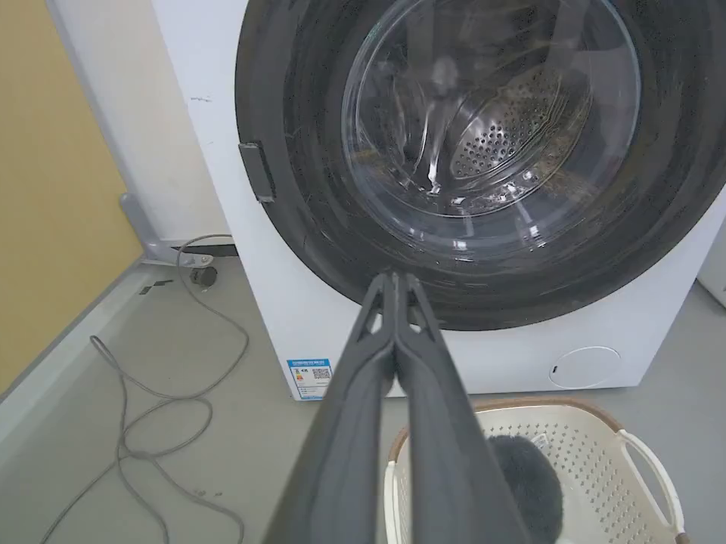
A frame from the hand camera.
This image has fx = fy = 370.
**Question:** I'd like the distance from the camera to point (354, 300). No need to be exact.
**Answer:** 47 centimetres.

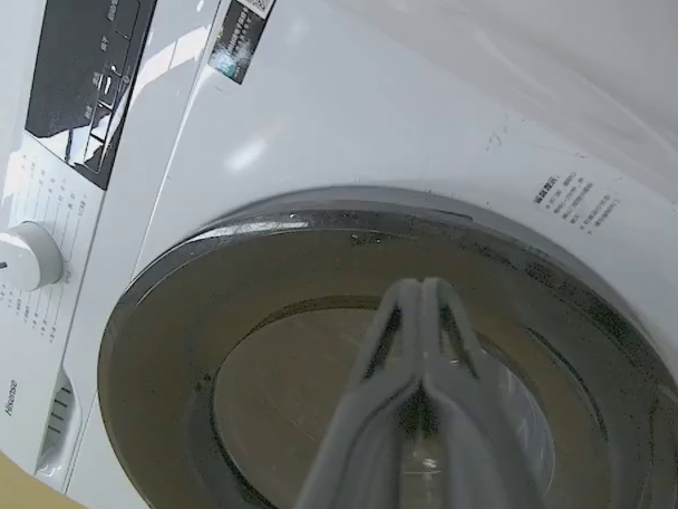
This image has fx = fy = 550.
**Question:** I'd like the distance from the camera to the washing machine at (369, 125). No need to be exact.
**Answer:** 35 centimetres.

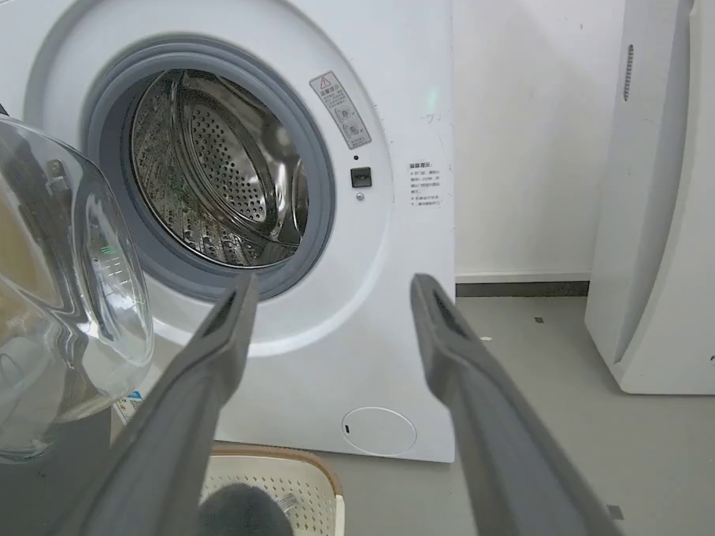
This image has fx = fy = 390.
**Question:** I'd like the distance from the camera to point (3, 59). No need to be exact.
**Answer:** 41 centimetres.

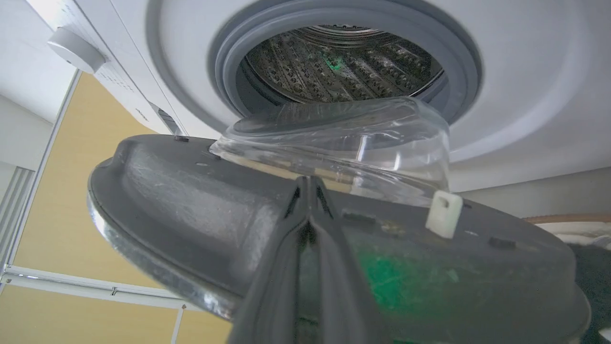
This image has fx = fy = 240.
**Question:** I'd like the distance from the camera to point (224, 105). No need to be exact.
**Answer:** 33 centimetres.

